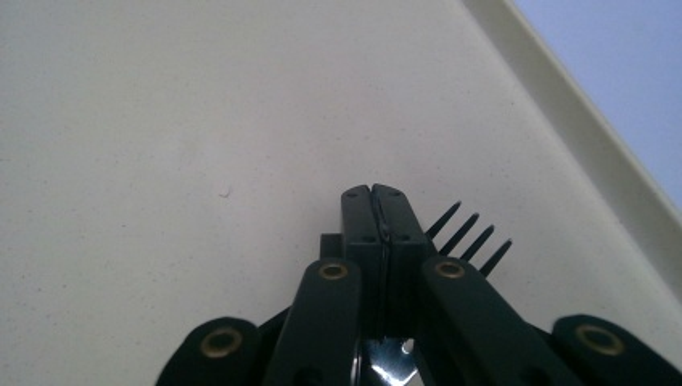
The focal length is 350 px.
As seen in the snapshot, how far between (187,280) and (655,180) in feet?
0.552

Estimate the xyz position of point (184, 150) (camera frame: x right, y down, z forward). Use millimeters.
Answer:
(-58, -16, 129)

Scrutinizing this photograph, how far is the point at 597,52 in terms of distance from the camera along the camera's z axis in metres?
0.151

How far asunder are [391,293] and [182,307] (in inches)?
2.77

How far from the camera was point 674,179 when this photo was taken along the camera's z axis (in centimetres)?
12.8

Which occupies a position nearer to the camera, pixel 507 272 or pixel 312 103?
pixel 507 272

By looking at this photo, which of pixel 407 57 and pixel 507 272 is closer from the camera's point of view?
pixel 507 272

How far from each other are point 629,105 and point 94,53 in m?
0.222

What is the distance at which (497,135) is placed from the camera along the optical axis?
0.434 feet

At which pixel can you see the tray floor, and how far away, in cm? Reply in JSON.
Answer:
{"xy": [161, 121], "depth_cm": 13.4}

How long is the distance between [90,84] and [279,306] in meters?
0.117

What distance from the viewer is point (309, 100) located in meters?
0.138

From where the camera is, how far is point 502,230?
0.389ft

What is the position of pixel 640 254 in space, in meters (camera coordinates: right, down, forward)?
(0.099, 0.020, 0.114)

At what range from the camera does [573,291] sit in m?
0.111

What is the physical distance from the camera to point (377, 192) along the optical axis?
0.097 m

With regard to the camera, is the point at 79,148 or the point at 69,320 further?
the point at 79,148

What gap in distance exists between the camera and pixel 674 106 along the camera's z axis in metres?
0.141
